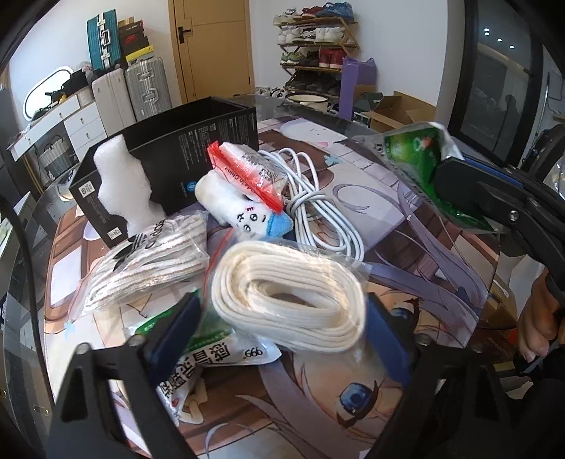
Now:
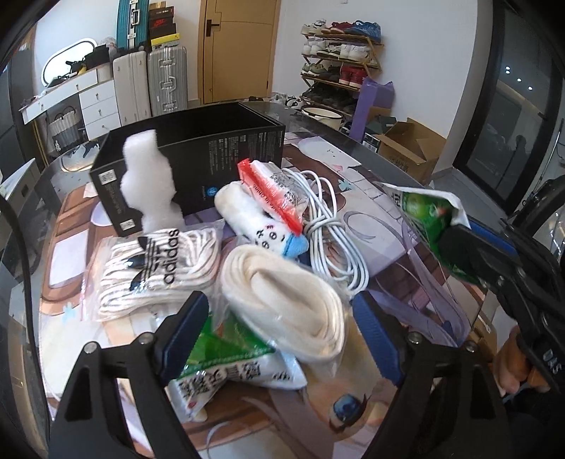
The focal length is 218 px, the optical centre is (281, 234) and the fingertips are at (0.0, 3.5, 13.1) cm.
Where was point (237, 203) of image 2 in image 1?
[216, 191]
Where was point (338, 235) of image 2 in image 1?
[325, 209]
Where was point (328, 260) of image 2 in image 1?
[316, 237]
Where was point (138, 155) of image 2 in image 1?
[109, 161]
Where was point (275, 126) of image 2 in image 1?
[244, 109]
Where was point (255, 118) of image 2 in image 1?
[226, 107]
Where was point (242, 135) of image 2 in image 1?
[211, 124]
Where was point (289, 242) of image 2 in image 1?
[271, 222]
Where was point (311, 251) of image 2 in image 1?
[296, 230]
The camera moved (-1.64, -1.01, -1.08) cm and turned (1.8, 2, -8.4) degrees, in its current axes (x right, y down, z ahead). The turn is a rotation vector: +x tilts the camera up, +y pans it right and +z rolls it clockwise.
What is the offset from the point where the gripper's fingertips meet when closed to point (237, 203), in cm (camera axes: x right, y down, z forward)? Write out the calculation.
In image 1: (216, 191)
Lens distortion: too large to triangulate
Estimated depth ≈ 16.6 cm
Right of the camera = (x − centre x) × depth / focal length = (237 − 281) × 16.6 / 218 = -3.4 cm
Down from the camera = (y − centre y) × depth / focal length = (203 − 234) × 16.6 / 218 = -2.4 cm
From the fingertips = (right, down, depth) − fingertips = (-3.4, -2.4, 16.6) − (0.0, 3.5, 13.1) = (-3.4, -5.9, 3.5) cm
Between the fingers? no
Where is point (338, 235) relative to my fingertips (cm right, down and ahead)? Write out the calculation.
In image 1: (325, 209)
Lens distortion: too large to triangulate
Estimated depth ≈ 17.1 cm
Right of the camera = (x − centre x) × depth / focal length = (338 − 281) × 17.1 / 218 = 4.5 cm
Down from the camera = (y − centre y) × depth / focal length = (235 − 234) × 17.1 / 218 = 0.1 cm
From the fingertips = (right, down, depth) − fingertips = (4.5, 0.1, 17.1) − (0.0, 3.5, 13.1) = (4.5, -3.4, 4.0) cm
Between the fingers? no
